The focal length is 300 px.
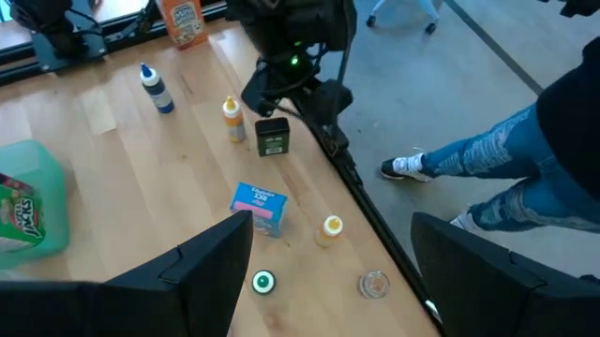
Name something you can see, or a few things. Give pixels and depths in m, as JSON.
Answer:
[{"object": "dark green pepper tin", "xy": [273, 137], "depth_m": 0.525}]

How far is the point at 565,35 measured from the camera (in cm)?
202.8

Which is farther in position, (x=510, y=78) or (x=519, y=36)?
(x=519, y=36)

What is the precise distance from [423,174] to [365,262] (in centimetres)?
96.0

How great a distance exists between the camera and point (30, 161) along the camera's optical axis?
48.9 cm

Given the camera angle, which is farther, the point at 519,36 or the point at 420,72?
the point at 519,36

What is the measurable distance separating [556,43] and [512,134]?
174.2cm

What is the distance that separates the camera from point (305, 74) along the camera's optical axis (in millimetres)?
414

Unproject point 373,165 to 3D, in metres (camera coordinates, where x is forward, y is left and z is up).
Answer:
(1.534, -0.357, 0.032)

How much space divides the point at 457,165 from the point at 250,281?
35.77 inches

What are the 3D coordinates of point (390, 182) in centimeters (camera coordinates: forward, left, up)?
(150.6, -43.5, -5.2)

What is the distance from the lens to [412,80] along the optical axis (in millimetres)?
1770

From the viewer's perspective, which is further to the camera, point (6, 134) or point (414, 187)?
point (414, 187)

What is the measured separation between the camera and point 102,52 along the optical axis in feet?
2.043

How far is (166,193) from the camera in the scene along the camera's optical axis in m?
0.541

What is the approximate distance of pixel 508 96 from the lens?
177.7cm

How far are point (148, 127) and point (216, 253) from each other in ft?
1.956

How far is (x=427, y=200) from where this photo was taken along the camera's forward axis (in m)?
1.482
